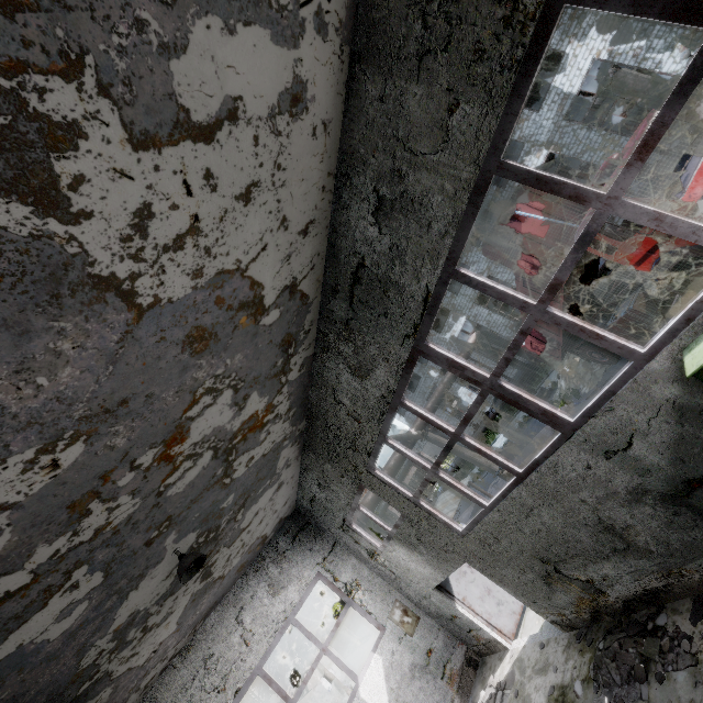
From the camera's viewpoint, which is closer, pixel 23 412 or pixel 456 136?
pixel 23 412

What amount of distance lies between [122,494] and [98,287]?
9.14 feet

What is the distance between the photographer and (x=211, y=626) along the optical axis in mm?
9641

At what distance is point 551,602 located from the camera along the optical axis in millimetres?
6922

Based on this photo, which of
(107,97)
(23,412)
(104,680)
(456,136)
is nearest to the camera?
(107,97)

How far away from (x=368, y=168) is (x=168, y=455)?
4516 millimetres

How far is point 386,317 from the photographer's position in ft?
18.1

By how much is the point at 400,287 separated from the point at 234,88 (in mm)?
2994

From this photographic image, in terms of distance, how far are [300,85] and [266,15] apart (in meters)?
0.66

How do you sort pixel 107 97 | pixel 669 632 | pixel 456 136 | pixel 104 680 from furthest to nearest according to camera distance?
pixel 104 680 → pixel 669 632 → pixel 456 136 → pixel 107 97

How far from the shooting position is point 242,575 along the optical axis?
1061cm

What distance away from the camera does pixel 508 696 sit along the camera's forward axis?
309 inches

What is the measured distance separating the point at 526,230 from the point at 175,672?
15.7 meters

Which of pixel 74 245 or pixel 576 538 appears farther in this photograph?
pixel 576 538

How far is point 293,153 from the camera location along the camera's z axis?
3.87 meters

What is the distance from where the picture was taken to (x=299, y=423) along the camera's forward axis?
830cm

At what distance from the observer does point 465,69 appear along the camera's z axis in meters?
3.37

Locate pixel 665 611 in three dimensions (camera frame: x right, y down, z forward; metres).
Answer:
(4.75, 3.94, 5.33)

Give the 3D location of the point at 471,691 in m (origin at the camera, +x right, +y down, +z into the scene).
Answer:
(3.26, 9.21, 9.52)

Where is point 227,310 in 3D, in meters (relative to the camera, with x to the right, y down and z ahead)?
(-1.48, -0.49, 4.22)

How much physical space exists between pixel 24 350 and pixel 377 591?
11.6 metres

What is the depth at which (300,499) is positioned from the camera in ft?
37.5

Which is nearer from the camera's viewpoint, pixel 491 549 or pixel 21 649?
pixel 21 649
